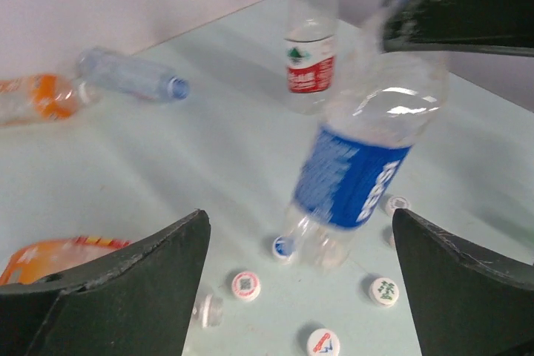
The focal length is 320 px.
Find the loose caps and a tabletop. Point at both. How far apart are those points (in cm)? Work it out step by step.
Loose caps: at (245, 284), depth ≈ 33.3 cm
Tabletop: at (135, 170), depth ≈ 42.7 cm
Gap in the image plane ≈ 20.5 cm
Depth gap = 42.7 − 33.3 = 9.4 cm
Total distance = √(gap in the image plane² + depth gap²) = √(20.5² + 9.4²) = 22.6 cm
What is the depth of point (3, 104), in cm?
42.9
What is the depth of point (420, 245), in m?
0.11
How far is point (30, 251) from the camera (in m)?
0.28
